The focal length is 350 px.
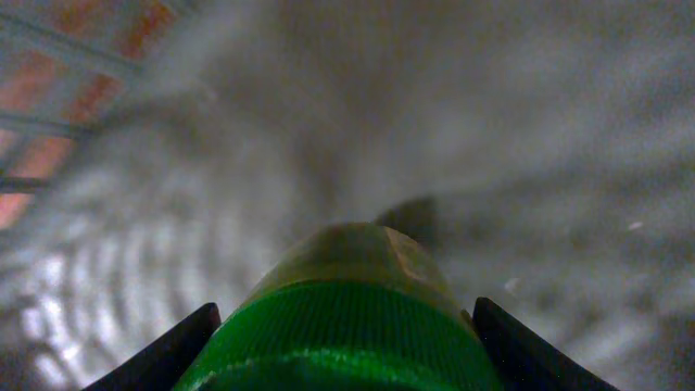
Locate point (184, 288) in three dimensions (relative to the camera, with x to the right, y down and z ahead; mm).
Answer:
(-83, 46, 176)

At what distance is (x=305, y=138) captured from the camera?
157 mm

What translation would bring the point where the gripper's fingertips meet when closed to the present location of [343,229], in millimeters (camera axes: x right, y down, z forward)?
(-1, -20, 55)

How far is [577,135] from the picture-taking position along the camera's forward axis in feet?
0.456

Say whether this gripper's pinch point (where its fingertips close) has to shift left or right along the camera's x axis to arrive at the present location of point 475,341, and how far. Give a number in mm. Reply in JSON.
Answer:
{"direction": "right", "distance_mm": 28}

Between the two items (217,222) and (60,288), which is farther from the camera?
(60,288)

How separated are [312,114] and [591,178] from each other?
11.8 centimetres

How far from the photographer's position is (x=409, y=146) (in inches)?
5.87

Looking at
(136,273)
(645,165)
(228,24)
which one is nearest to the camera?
(645,165)

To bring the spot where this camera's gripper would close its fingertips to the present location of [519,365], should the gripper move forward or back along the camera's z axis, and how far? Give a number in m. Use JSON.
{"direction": "back", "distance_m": 0.031}

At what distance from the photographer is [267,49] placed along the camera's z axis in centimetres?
15.7

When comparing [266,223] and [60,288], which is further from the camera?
[60,288]

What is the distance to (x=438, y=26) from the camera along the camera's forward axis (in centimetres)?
14.5

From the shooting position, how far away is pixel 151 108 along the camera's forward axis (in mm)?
166

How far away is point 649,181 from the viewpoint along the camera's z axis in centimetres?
13.7

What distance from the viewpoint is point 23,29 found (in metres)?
0.116

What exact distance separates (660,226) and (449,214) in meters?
0.081

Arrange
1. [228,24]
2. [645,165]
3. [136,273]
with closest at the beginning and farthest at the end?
1. [645,165]
2. [228,24]
3. [136,273]

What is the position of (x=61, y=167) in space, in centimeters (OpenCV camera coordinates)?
(-14.0, -1.4, 16.9)

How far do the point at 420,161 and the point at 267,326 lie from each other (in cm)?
10.4

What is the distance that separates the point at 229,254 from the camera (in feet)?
0.553

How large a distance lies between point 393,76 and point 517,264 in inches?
3.79

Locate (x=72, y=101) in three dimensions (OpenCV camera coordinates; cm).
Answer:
(-11.9, -4.1, 15.0)

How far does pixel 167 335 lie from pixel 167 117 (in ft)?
0.401

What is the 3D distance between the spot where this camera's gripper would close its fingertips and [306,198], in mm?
74

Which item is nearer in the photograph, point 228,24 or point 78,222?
point 228,24

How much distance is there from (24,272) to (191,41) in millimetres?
156
